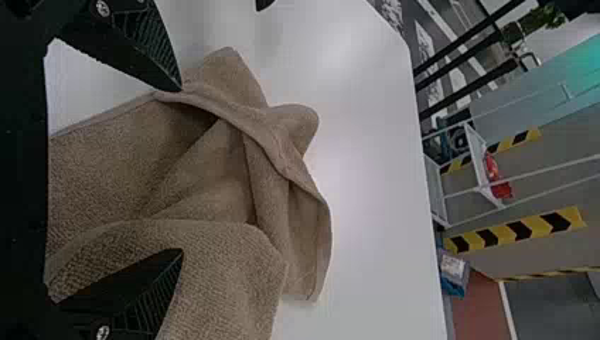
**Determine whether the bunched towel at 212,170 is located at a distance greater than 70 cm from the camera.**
No.

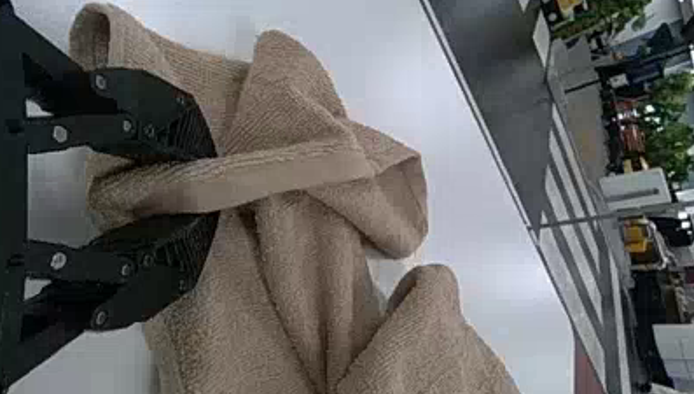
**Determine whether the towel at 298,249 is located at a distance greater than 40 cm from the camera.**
No.

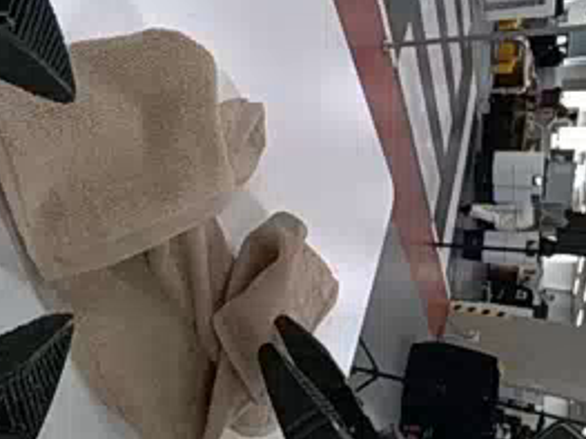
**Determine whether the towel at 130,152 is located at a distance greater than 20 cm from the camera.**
Yes.

